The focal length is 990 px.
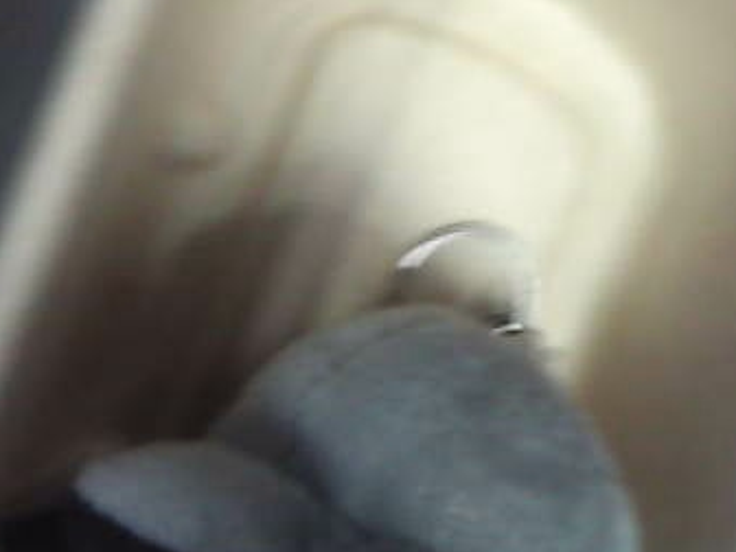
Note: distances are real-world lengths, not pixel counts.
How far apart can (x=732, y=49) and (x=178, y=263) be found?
8.5 centimetres

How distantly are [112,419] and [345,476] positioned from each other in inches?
2.01

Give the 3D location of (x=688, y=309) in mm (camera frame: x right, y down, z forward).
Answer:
(52, 5, 156)

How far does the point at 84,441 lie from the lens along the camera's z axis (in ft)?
0.48

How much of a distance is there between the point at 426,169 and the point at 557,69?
0.086 ft

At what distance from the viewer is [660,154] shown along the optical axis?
0.529 ft

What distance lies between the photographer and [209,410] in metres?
0.15

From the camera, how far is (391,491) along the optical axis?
0.11 m

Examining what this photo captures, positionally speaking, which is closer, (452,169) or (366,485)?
(366,485)

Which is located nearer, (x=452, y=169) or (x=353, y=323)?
(x=353, y=323)

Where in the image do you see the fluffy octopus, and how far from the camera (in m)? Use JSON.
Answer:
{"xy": [426, 535], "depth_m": 0.107}

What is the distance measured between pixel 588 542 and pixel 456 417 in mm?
22

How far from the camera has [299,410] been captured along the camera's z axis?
11.5 centimetres

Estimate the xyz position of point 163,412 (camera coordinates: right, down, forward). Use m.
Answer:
(-0.030, 0.020, 0.151)

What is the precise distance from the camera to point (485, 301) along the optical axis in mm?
162

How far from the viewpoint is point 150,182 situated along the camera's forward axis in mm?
141

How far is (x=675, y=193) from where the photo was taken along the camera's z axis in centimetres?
16.1

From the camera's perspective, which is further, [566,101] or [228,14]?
[566,101]
